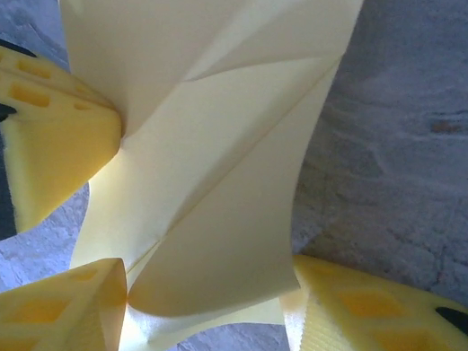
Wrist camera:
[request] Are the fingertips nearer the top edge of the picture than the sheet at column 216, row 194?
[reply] no
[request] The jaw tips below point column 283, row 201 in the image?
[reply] yes
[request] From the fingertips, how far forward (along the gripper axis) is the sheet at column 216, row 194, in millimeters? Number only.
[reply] 11
